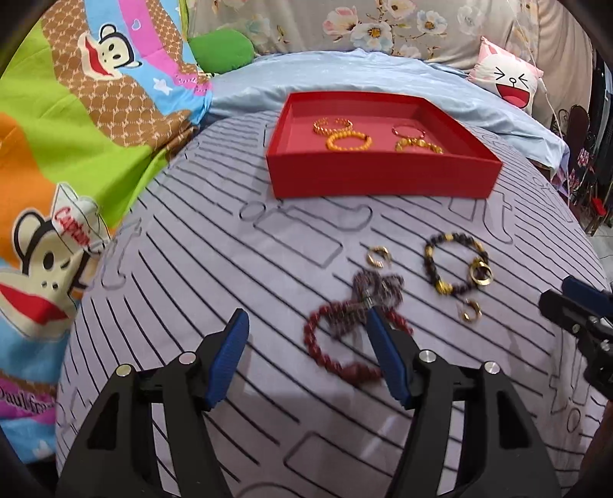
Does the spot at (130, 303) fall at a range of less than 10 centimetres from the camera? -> no
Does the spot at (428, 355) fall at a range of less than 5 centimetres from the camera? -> no
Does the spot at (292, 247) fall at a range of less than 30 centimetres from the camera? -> yes
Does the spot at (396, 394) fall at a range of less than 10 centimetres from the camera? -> yes
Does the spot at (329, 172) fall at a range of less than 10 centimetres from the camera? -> no
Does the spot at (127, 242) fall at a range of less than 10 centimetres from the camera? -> no
